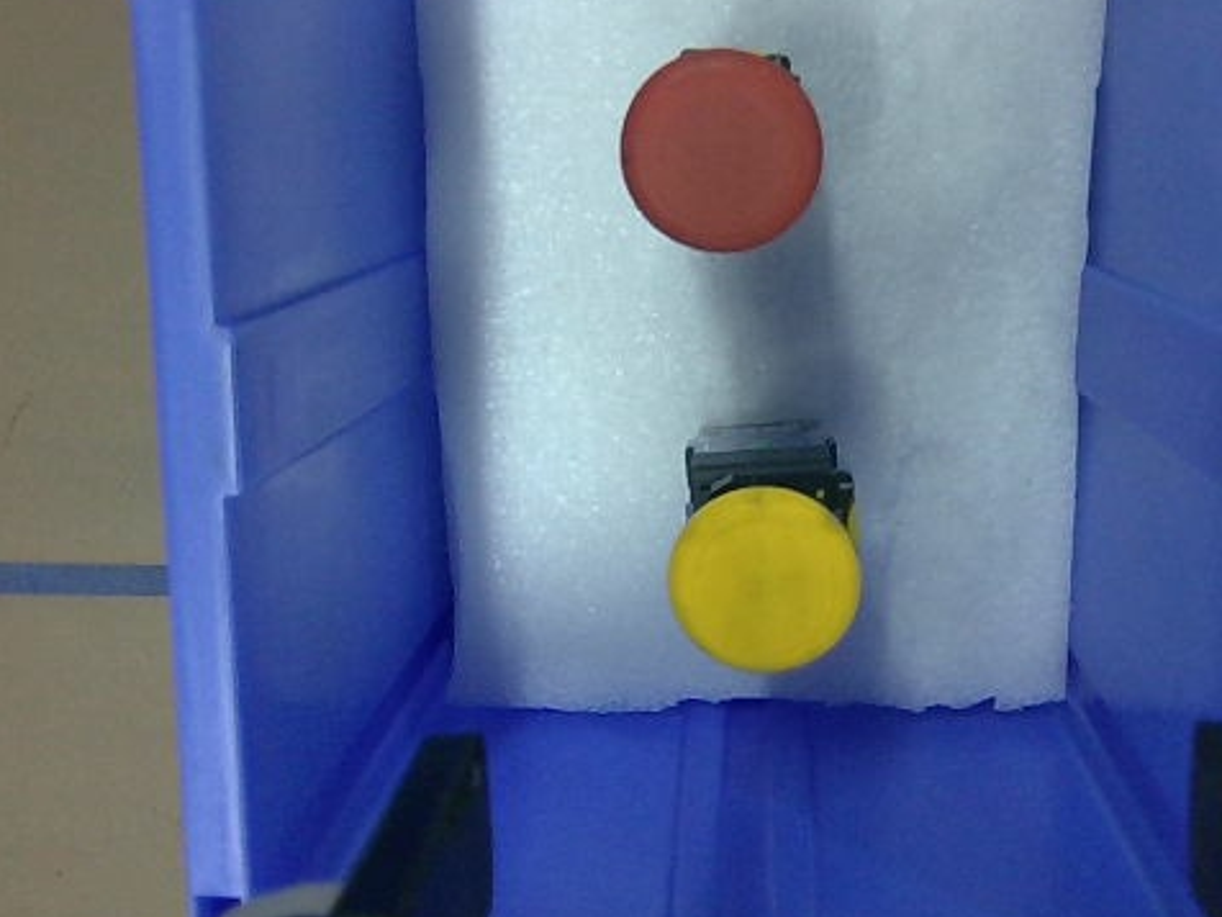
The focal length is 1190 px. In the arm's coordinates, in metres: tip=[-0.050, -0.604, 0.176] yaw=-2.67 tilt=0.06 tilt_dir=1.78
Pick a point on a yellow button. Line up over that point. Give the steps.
Yellow button: pixel (763, 571)
Going straight down, the gripper lands at: (807, 572)
Error right in the image ~ -0.008 m
Error up in the image ~ 0.001 m
Image right, in the arm's axes = (cos(yaw), sin(yaw)) = (cos(-2.67), sin(-2.67)) = (-0.891, -0.454)
Image up, in the arm's axes = (-sin(yaw), cos(yaw)) = (0.454, -0.891)
Move = error right * image right + error up * image up = -0.008 * (-0.891, -0.454) + 0.001 * (0.454, -0.891) = (0.008, 0.003) m
New position = tip + move = (-0.050, -0.604) + (0.008, 0.003) = (-0.042, -0.601) m
Length of the move = sqrt(0.008**2 + 0.003**2) = 0.009 m
Lined up before the move (within 0.02 m)? 0.009 < 0.02, so yes
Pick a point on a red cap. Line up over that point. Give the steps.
Red cap: pixel (722, 139)
Going straight down, the gripper lands at: (807, 572)
Error right in the image ~ -0.015 m
Error up in the image ~ 0.084 m
Image right, in the arm's axes = (cos(yaw), sin(yaw)) = (cos(-2.67), sin(-2.67)) = (-0.891, -0.454)
Image up, in the arm's axes = (-sin(yaw), cos(yaw)) = (0.454, -0.891)
Move = error right * image right + error up * image up = -0.015 * (-0.891, -0.454) + 0.084 * (0.454, -0.891) = (0.052, -0.068) m
New position = tip + move = (-0.050, -0.604) + (0.052, -0.068) = (0.002, -0.672) m
Length of the move = sqrt(0.052**2 + (-0.068)**2) = 0.086 m
Lined up before the move (within 0.02 m)? 0.086 >= 0.02, so no
